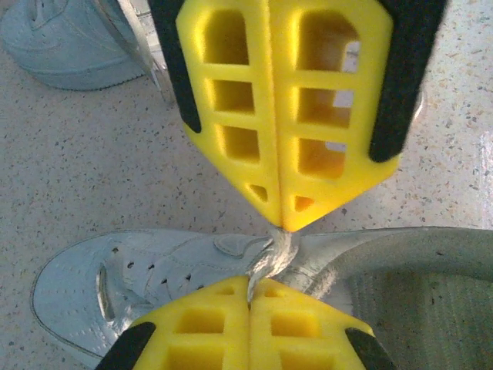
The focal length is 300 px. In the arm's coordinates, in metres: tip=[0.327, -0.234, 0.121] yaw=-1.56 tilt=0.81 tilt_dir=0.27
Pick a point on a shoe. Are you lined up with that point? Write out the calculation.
Shoe: pixel (155, 270)
Going straight down, the gripper lands at: (295, 286)
Error right in the picture ~ -0.056 m
Error up in the picture ~ 0.009 m
Picture right, in the arm's axes = (cos(yaw), sin(yaw)) = (cos(-1.56), sin(-1.56)) = (0.011, -1.000)
Picture up, in the arm's axes = (-sin(yaw), cos(yaw)) = (1.000, 0.011)
Move = error right * picture right + error up * picture up = -0.056 * (0.011, -1.000) + 0.009 * (1.000, 0.011) = (0.008, 0.056) m
Target = tip + move = (0.327, -0.234) + (0.008, 0.056) = (0.335, -0.178) m
Distance to move = sqrt(0.008**2 + 0.056**2) = 0.057 m
Lined up (within 0.02 m)? 0.057 >= 0.02, so no
